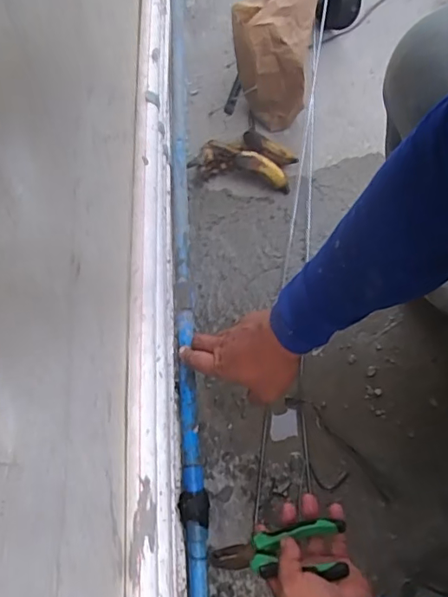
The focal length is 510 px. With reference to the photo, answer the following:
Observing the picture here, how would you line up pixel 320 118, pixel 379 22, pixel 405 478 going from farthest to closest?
pixel 379 22, pixel 320 118, pixel 405 478

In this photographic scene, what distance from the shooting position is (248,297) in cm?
78.8

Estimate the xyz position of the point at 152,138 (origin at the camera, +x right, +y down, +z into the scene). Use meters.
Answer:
(-0.080, -0.182, 0.584)

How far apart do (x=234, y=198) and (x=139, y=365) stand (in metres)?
0.450

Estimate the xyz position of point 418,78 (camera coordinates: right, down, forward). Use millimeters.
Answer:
(172, -196, 439)

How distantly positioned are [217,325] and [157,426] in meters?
0.311

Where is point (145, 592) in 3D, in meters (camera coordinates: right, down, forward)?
(-0.061, 0.229, 0.416)

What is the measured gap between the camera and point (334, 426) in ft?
2.351

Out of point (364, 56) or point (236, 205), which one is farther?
point (364, 56)

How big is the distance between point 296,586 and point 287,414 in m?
0.246

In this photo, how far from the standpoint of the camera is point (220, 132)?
92.1cm

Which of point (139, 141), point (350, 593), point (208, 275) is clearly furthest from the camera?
point (208, 275)

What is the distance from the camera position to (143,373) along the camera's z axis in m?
0.481

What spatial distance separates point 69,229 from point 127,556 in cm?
26.8

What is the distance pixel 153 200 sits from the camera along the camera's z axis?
55.5cm

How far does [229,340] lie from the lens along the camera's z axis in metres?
0.599

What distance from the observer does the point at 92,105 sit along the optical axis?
0.412 meters

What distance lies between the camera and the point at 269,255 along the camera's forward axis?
809mm

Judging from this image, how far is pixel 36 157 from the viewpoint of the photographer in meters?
0.269

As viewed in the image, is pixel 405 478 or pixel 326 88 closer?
pixel 405 478

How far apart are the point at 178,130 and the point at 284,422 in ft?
1.430

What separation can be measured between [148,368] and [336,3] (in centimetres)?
79.6

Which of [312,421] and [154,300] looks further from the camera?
[312,421]
